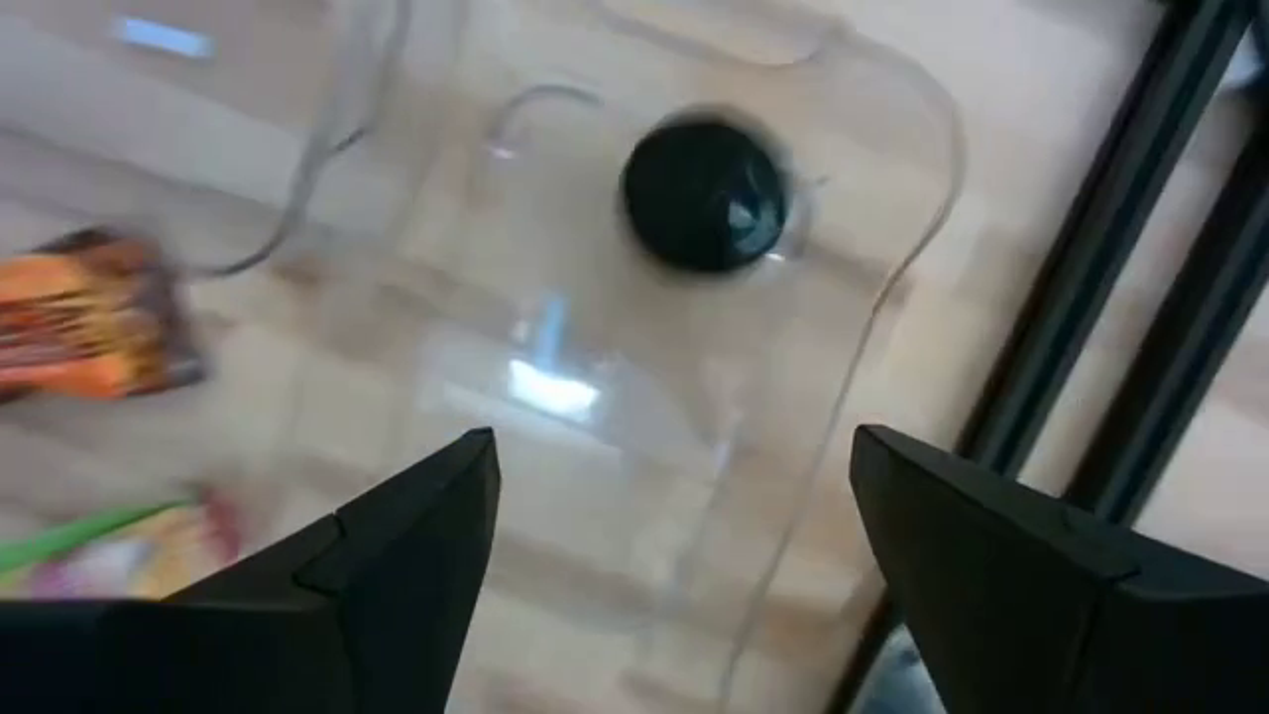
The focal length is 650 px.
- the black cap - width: 4.6cm
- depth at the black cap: 16.8cm
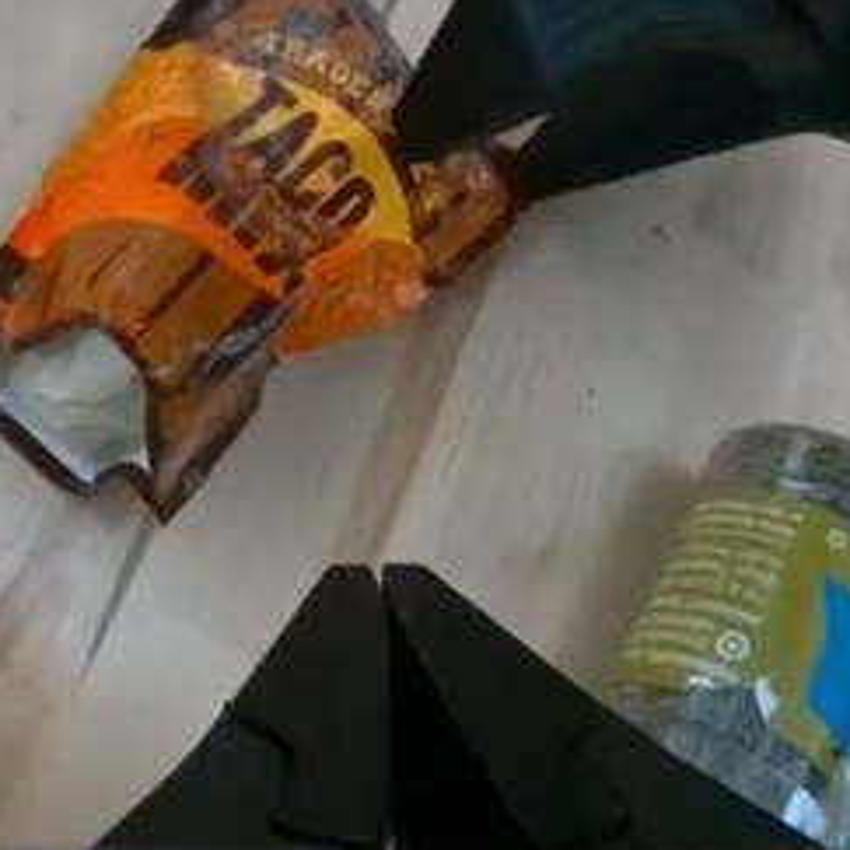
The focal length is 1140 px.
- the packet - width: 5.6cm
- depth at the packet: 18.6cm
